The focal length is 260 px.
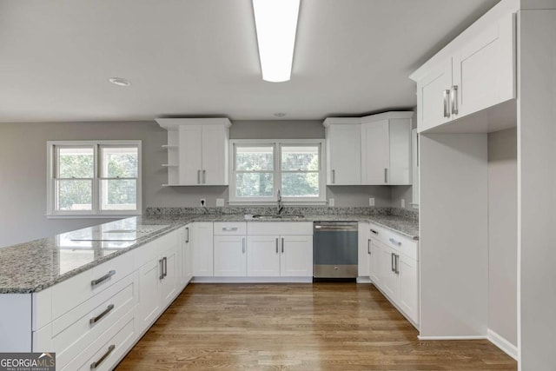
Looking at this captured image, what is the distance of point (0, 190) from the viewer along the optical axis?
13.5 ft

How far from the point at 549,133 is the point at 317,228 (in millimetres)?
2494

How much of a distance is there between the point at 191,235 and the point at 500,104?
3316 mm

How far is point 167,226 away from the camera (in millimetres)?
2814

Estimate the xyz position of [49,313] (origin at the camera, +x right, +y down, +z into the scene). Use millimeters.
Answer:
(-1063, 595, 1229)

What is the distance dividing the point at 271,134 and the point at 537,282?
3411mm

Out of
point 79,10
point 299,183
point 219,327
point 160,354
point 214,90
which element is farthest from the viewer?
point 299,183

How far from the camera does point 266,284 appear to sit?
351cm

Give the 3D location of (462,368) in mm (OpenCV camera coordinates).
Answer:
(1309, 1300, 1870)

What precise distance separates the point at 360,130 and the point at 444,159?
5.63 feet

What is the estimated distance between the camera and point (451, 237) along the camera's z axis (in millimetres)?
2203

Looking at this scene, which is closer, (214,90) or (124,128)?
(214,90)

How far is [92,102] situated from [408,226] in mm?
3990

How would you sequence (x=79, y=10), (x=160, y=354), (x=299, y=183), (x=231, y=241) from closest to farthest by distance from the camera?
(x=79, y=10) < (x=160, y=354) < (x=231, y=241) < (x=299, y=183)

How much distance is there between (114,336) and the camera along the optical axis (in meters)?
1.76

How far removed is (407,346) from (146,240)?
2303 millimetres

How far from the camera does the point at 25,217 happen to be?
4137 mm

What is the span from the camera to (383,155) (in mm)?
3658

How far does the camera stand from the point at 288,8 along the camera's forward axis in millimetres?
1432

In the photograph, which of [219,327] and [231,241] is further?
[231,241]

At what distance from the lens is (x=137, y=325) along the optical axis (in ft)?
6.83

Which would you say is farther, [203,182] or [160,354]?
[203,182]

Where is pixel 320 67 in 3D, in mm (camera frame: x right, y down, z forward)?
(372, -1044, 2330)
